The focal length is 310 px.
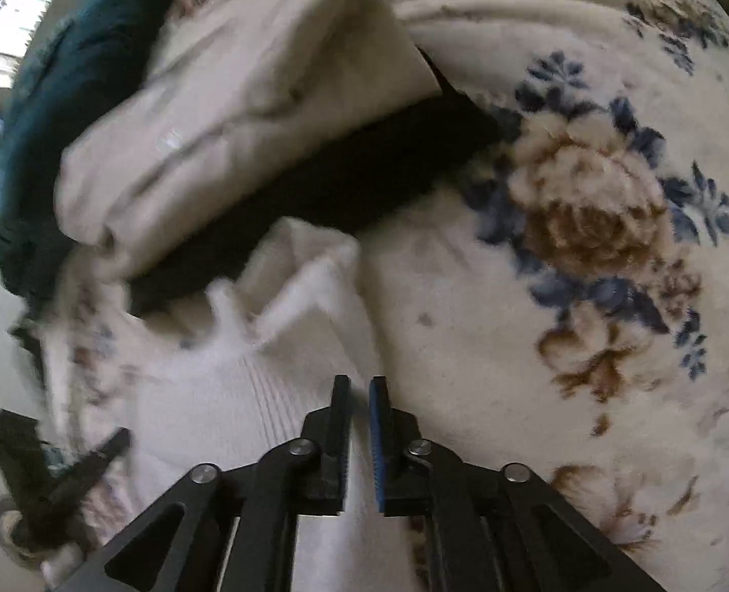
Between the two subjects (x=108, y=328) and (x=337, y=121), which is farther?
(x=108, y=328)

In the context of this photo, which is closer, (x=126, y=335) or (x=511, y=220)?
(x=511, y=220)

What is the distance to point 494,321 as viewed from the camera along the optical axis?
5.82 inches

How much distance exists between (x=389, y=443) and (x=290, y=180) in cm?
15.3

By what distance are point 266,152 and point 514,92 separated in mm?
159

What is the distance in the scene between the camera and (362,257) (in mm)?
181

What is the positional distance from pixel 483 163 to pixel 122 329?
0.391 m

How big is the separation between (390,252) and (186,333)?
0.619ft

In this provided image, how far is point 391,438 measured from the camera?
0.087 m

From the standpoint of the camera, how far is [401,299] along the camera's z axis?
0.554 ft

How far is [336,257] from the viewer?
6.93 inches

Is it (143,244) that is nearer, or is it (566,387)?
(566,387)

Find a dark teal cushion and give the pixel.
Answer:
[56, 113]

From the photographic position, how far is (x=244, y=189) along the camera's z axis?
0.174 meters

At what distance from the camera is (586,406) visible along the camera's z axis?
123 millimetres

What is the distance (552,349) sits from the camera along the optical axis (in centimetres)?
13.8

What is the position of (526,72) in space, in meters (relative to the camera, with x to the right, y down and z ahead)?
(0.109, -0.150, 0.146)

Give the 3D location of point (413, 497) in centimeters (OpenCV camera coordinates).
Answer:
(1.3, 5.2, 6.8)
